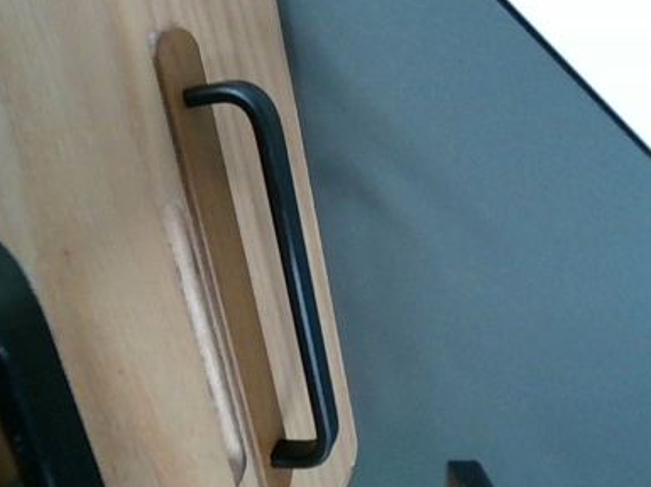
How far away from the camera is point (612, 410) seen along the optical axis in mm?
381

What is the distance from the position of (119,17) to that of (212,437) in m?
0.151

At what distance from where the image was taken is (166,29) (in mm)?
233

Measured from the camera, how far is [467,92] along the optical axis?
0.340 metres

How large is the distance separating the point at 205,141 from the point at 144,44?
0.151 ft

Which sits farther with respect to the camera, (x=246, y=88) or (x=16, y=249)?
(x=246, y=88)

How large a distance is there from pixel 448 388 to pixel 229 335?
193 millimetres

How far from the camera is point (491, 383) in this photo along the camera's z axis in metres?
0.397

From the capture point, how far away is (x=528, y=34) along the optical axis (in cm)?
32.2

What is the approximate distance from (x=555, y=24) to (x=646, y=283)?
0.468ft

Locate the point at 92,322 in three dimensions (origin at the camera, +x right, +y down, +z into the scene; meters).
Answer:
(-0.065, 0.022, 0.178)

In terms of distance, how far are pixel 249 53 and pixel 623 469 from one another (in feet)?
1.052

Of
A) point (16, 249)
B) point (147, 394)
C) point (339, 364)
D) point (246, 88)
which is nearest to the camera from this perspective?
point (16, 249)

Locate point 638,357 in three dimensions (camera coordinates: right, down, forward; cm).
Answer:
(17.1, 6.3, 36.6)

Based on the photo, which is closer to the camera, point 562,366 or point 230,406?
point 230,406

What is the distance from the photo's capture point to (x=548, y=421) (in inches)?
15.56

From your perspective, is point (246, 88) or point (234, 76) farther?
point (234, 76)

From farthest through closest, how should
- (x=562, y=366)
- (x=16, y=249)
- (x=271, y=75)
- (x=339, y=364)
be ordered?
(x=339, y=364) > (x=562, y=366) > (x=271, y=75) > (x=16, y=249)

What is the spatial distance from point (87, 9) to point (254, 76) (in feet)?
0.416

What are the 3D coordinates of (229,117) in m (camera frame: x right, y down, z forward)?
(-0.041, -0.053, 0.272)

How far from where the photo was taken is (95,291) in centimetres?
18.1

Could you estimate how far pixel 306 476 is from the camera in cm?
33.8

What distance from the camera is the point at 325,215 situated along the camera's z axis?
1.273 feet
